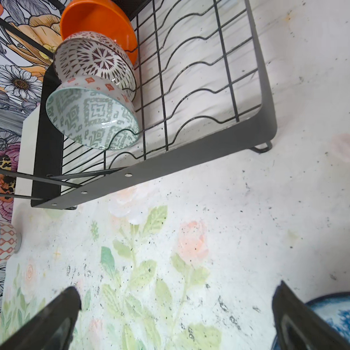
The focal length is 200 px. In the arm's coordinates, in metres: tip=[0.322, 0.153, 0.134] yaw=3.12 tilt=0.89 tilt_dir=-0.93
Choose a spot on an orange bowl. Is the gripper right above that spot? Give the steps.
Orange bowl: pixel (100, 21)
Where the gripper would land: (249, 260)
Gap right in the image ≈ -0.168 m
Gap up in the image ≈ 0.309 m
Image right, in the arm's axes = (cos(yaw), sin(yaw)) = (cos(3.12), sin(3.12)) = (-1.000, 0.022)
Image up, in the arm's axes = (-sin(yaw), cos(yaw)) = (-0.022, -1.000)
Move = gap right · image right + gap up · image up = -0.168 · (-1.000, 0.022) + 0.309 · (-0.022, -1.000) = (0.161, -0.313) m
New position = tip + move = (0.322, 0.153) + (0.161, -0.313) = (0.483, -0.160) m
Length of the move = √(0.161² + (-0.313)²) = 0.352 m
Lined up (within 0.02 m)? 0.352 ≥ 0.02, so no
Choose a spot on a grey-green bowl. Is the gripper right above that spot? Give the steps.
Grey-green bowl: pixel (94, 121)
Where the gripper would land: (249, 260)
Gap right in the image ≈ -0.209 m
Gap up in the image ≈ 0.184 m
Image right, in the arm's axes = (cos(yaw), sin(yaw)) = (cos(3.12), sin(3.12)) = (-1.000, 0.022)
Image up, in the arm's axes = (-sin(yaw), cos(yaw)) = (-0.022, -1.000)
Move = gap right · image right + gap up · image up = -0.209 · (-1.000, 0.022) + 0.184 · (-0.022, -1.000) = (0.205, -0.189) m
New position = tip + move = (0.322, 0.153) + (0.205, -0.189) = (0.527, -0.036) m
Length of the move = √(0.205² + (-0.189)²) = 0.279 m
Lined up (within 0.02 m)? 0.279 ≥ 0.02, so no
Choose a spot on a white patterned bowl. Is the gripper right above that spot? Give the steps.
White patterned bowl: pixel (94, 58)
Where the gripper would land: (249, 260)
Gap right in the image ≈ -0.192 m
Gap up in the image ≈ 0.271 m
Image right, in the arm's axes = (cos(yaw), sin(yaw)) = (cos(3.12), sin(3.12)) = (-1.000, 0.022)
Image up, in the arm's axes = (-sin(yaw), cos(yaw)) = (-0.022, -1.000)
Move = gap right · image right + gap up · image up = -0.192 · (-1.000, 0.022) + 0.271 · (-0.022, -1.000) = (0.186, -0.275) m
New position = tip + move = (0.322, 0.153) + (0.186, -0.275) = (0.508, -0.122) m
Length of the move = √(0.186² + (-0.275)²) = 0.332 m
Lined up (within 0.02 m)? 0.332 ≥ 0.02, so no
